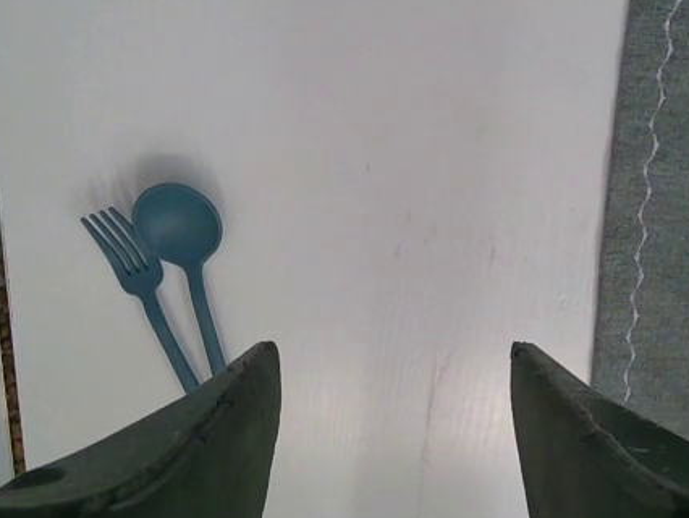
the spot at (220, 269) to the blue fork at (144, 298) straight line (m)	0.041
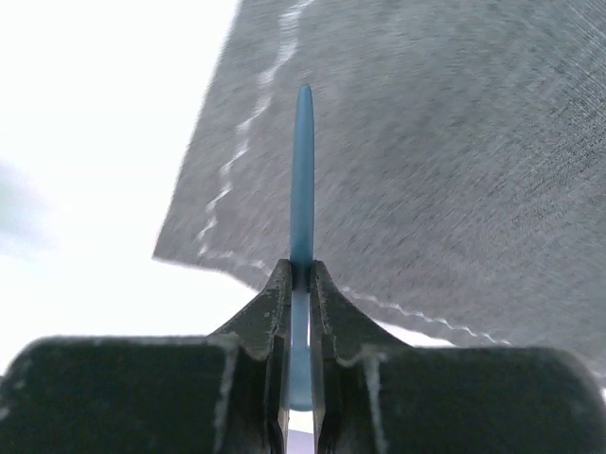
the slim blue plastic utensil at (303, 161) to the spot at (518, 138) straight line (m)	0.105
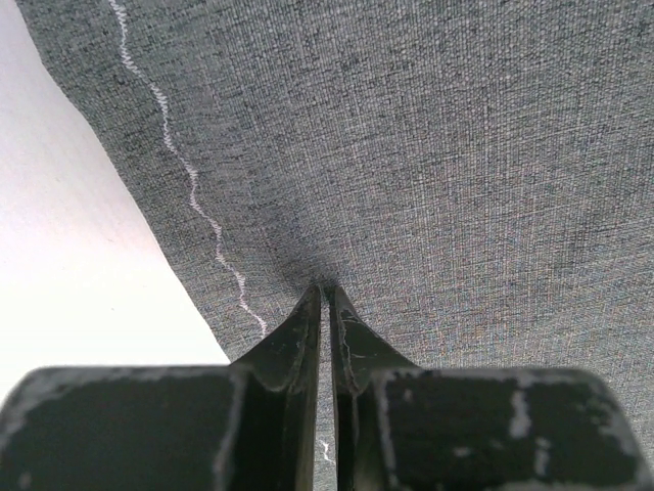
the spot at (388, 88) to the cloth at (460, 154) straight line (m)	0.029
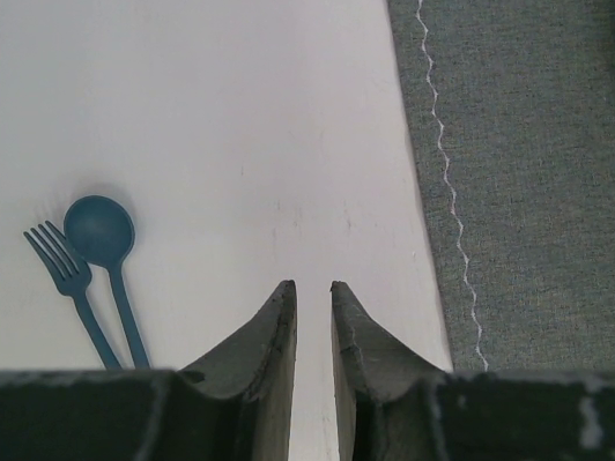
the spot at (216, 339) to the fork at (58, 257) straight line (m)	0.113
